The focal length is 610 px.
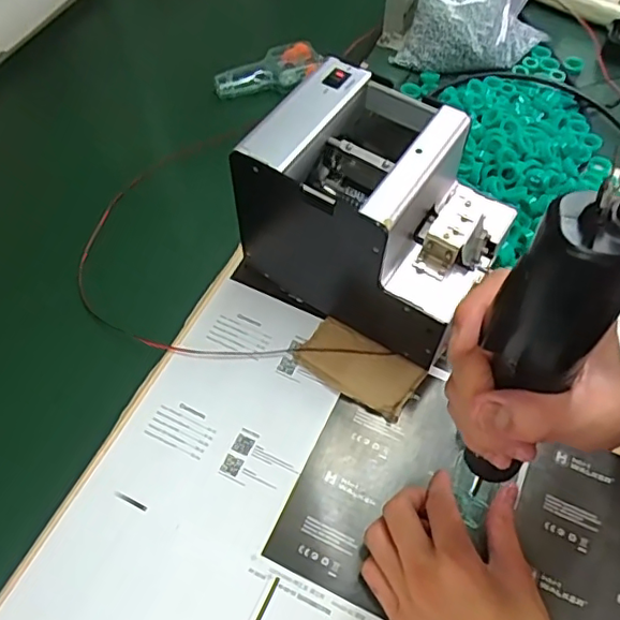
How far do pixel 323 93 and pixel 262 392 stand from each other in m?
0.231

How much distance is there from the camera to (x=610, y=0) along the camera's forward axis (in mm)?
718

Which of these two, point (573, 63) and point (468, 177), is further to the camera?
point (573, 63)

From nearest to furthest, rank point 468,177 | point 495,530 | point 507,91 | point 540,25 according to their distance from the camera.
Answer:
point 495,530 < point 468,177 < point 507,91 < point 540,25

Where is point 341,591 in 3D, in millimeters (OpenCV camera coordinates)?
(21, 189, 407)

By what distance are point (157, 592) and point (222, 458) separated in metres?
0.098

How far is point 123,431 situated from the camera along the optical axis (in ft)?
1.491

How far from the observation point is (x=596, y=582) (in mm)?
412

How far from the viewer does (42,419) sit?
491 mm

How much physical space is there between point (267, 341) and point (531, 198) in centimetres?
28.0

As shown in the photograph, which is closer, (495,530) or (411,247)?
(495,530)

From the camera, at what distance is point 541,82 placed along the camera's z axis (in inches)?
26.25

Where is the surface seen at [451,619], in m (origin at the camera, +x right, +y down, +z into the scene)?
(0.082, 0.180, 0.353)

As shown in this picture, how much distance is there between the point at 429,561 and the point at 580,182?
0.396 m

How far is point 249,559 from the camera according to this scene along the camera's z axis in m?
0.415

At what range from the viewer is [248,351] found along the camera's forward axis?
497 mm

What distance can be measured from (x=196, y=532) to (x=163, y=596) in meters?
0.045

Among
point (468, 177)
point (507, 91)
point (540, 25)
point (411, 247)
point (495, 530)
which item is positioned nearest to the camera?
point (495, 530)

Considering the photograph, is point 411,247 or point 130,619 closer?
point 130,619

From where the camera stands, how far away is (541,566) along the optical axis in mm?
420

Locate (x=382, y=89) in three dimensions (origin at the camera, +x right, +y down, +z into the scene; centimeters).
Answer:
(5.4, -16.5, 45.3)

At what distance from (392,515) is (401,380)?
11.3cm

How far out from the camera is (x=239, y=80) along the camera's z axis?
66.4 cm
